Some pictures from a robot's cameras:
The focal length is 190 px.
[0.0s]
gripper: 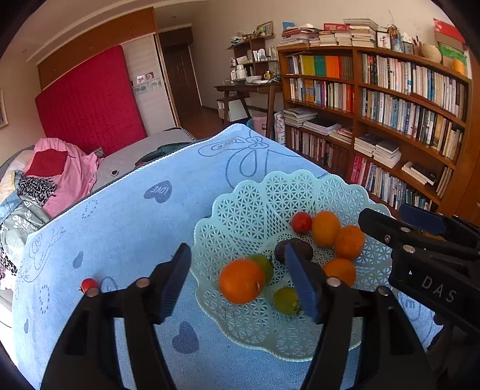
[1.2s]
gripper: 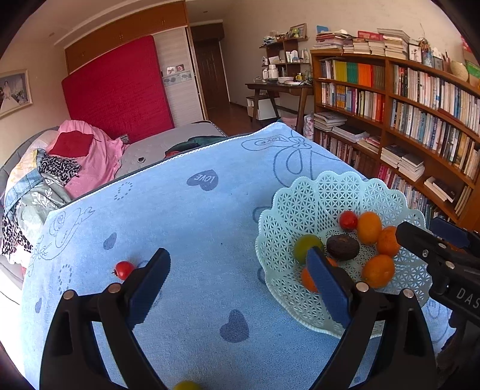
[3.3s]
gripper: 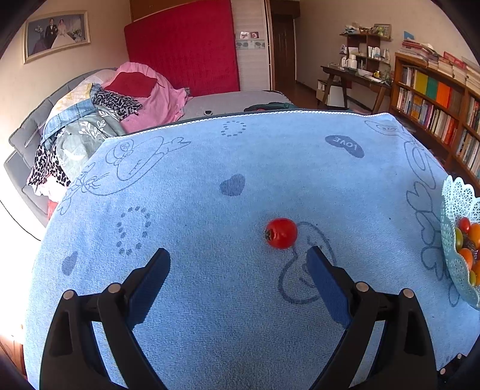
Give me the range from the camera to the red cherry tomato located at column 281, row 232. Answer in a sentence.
The red cherry tomato located at column 281, row 232 lies at roughly 15 cm from the camera.
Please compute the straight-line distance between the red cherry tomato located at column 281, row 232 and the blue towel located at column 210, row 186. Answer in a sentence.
The red cherry tomato located at column 281, row 232 and the blue towel located at column 210, row 186 are 11 cm apart.
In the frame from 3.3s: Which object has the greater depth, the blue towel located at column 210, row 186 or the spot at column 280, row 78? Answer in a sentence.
For the blue towel located at column 210, row 186 versus the spot at column 280, row 78, the deeper object is the spot at column 280, row 78.
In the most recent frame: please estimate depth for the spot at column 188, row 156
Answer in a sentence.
The estimated depth of the spot at column 188, row 156 from the camera is 27 cm.
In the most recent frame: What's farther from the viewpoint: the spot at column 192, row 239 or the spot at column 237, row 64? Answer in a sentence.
In terms of distance to the camera, between the spot at column 192, row 239 and the spot at column 237, row 64 the larger belongs to the spot at column 237, row 64.
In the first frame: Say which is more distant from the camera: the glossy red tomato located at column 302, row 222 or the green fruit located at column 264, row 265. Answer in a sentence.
Between the glossy red tomato located at column 302, row 222 and the green fruit located at column 264, row 265, the more distant from the lens is the glossy red tomato.
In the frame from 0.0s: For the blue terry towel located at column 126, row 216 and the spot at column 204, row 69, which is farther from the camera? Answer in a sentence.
Checking the blue terry towel located at column 126, row 216 against the spot at column 204, row 69, the farther from the camera turns out to be the spot at column 204, row 69.
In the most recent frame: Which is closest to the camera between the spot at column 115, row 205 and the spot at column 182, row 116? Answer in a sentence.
Out of the spot at column 115, row 205 and the spot at column 182, row 116, closest to the camera is the spot at column 115, row 205.
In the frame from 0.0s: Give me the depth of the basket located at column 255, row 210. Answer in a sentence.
The depth of the basket located at column 255, row 210 is 24 cm.
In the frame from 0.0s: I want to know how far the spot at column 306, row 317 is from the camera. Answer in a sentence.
Seen from the camera, the spot at column 306, row 317 lies at a depth of 14 cm.
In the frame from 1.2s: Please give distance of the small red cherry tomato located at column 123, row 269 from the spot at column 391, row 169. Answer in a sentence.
The segment joining the small red cherry tomato located at column 123, row 269 and the spot at column 391, row 169 has a length of 152 cm.
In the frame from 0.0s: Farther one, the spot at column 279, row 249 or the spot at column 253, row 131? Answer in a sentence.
Ranking the spot at column 279, row 249 and the spot at column 253, row 131 by depth, the farther comes out as the spot at column 253, row 131.
